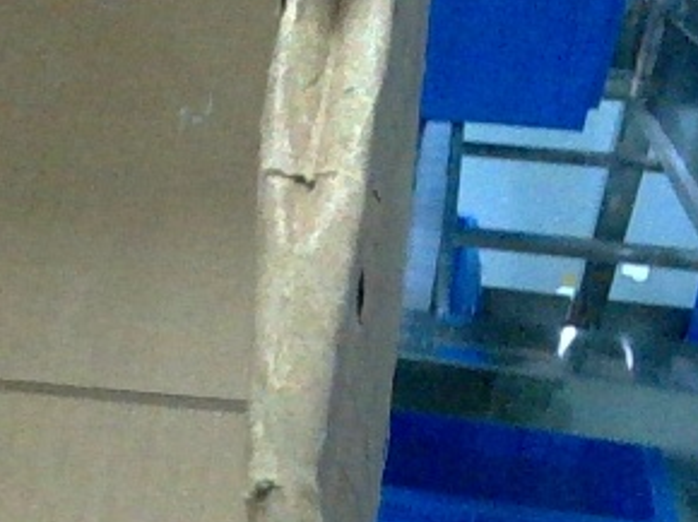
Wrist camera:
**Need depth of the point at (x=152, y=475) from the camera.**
25.0 centimetres

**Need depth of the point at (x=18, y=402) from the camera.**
26.0 centimetres

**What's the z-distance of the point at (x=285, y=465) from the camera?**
7.0 centimetres

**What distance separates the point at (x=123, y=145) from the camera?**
29.6 centimetres

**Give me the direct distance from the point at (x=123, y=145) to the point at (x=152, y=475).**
10.5 centimetres

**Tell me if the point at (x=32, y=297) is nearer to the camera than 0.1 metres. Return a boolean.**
false

